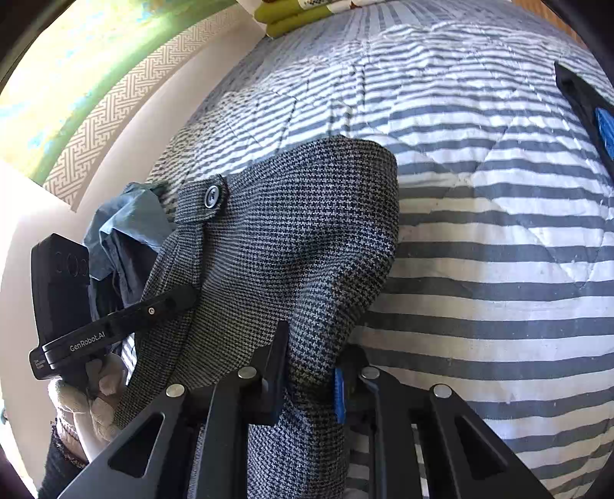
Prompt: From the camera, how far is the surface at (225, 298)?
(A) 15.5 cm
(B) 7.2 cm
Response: (A)

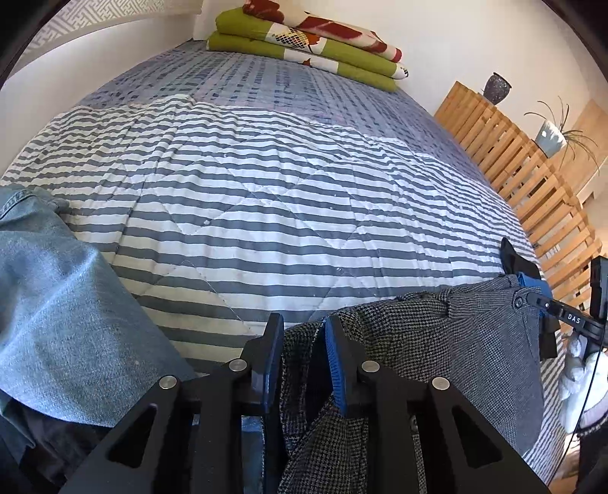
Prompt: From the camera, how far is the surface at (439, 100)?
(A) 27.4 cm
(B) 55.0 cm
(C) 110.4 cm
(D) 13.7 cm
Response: (C)

